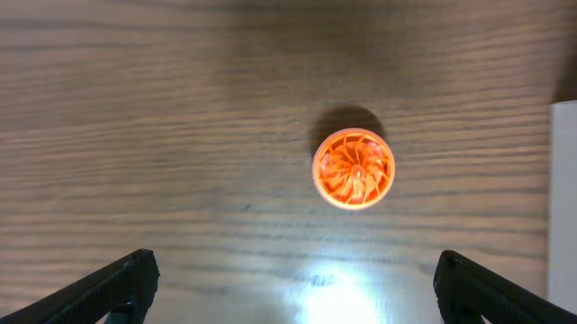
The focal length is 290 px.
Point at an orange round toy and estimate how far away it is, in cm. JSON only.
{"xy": [353, 162], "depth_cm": 18.6}
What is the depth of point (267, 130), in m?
0.212
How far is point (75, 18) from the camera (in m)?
0.209
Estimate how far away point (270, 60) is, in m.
0.205
